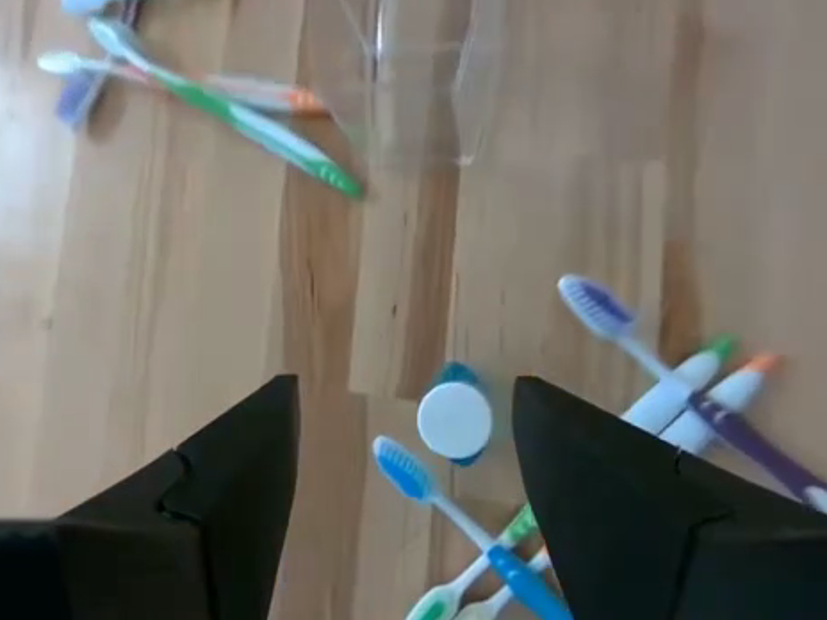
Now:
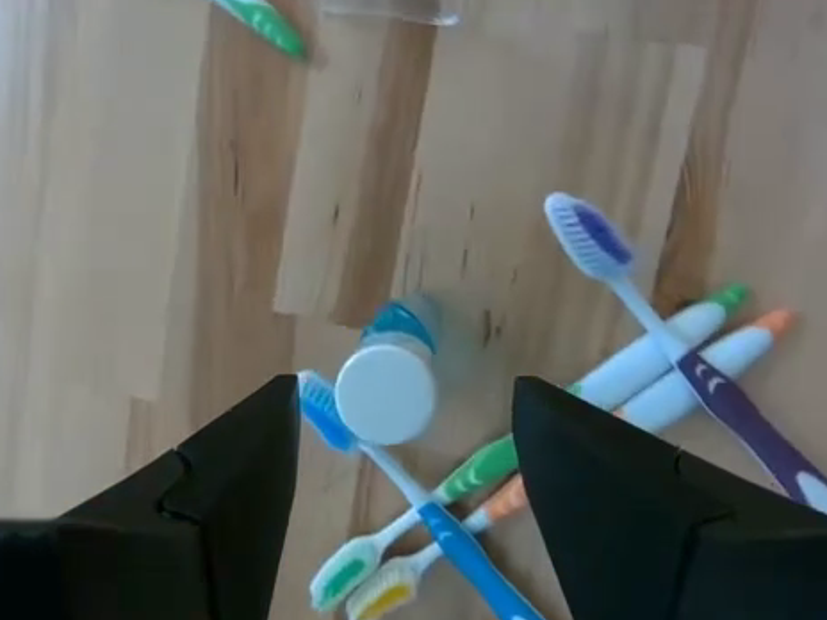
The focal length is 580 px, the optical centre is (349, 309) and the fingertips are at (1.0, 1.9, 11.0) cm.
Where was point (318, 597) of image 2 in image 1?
out of view
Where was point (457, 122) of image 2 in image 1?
[482, 232]
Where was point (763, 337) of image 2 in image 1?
[757, 377]
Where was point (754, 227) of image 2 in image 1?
[732, 289]
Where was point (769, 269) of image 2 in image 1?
[751, 321]
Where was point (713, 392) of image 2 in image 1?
[722, 423]
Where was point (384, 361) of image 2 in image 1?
[449, 393]
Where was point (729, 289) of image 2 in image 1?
[720, 340]
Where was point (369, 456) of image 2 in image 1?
[439, 508]
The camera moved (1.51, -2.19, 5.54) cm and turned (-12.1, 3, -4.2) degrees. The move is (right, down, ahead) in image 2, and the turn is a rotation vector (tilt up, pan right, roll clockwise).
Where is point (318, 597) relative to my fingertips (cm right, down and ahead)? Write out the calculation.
Match in image 1: out of view, so can't triangulate
Depth by eye: about 24.1 cm
Right of the camera = (x - centre x) * depth / focal length = (318 - 349) * 24.1 / 580 = -1.3 cm
Down from the camera = (y - centre y) * depth / focal length = (597 - 309) * 24.1 / 580 = 12.0 cm
From the fingertips = (right, down, depth) - fingertips = (-1.3, 12.0, 24.1) - (1.0, 1.9, 11.0) = (-2.3, 10.1, 13.1) cm
If I closed now, would that point be between the fingertips? no
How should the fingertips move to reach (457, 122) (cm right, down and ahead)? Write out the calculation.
Match in image 1: (482, 232)
Lens distortion: small
Without the rotation = (482, 232) rotated by (12.1, -3, 4.2) degrees = (466, 113)
Disparity in x = 466 - 457 = 9 px, too small to triangulate
Depth by eye: about 22.1 cm
Right of the camera = (x - centre x) * depth / focal length = (457 - 349) * 22.1 / 580 = 4.1 cm
Down from the camera = (y - centre y) * depth / focal length = (122 - 309) * 22.1 / 580 = -7.1 cm
From the fingertips = (right, down, depth) - fingertips = (4.1, -7.1, 22.1) - (1.0, 1.9, 11.0) = (3.1, -9.0, 11.1) cm
If I closed now, would that point be between the fingertips? no
